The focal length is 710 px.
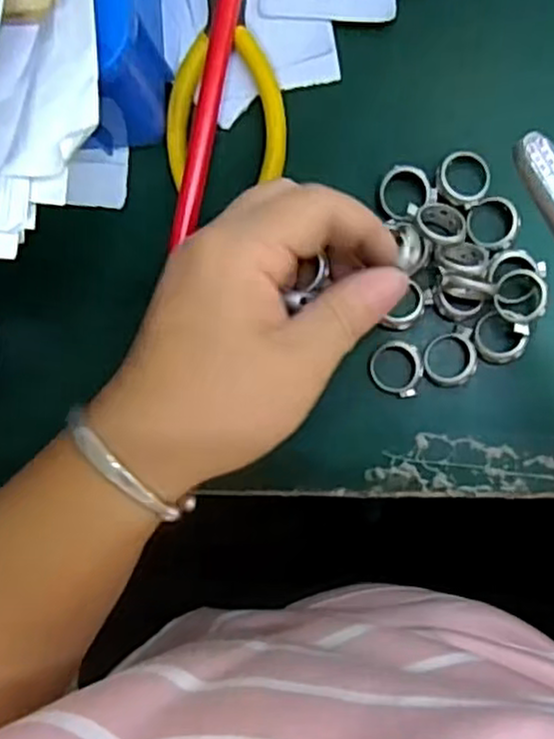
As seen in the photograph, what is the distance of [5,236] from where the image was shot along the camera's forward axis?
8.48 inches

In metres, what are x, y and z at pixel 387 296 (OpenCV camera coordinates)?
(0.039, -0.025, 0.245)

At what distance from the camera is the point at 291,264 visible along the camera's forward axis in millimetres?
233

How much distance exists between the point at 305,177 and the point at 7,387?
0.500 ft

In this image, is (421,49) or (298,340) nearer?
(298,340)

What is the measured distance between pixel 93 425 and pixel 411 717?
0.134 metres

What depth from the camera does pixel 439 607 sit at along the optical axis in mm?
355

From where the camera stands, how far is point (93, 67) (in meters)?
0.211

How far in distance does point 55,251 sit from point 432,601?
25.0 centimetres

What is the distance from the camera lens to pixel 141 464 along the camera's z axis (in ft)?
0.725

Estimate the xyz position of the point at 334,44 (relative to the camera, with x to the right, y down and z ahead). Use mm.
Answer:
(25, -130, 296)

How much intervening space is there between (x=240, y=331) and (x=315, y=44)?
0.145m

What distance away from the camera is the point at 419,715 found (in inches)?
8.26

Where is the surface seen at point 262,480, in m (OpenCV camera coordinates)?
(-0.006, 0.046, 0.289)

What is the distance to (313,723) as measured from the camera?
20.5cm

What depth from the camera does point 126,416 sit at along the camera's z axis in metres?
0.222

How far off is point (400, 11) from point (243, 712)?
0.885 feet

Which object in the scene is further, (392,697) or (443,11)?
(443,11)

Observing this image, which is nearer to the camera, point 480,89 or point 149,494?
point 149,494

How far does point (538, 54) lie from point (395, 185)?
80 millimetres

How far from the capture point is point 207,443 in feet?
0.735
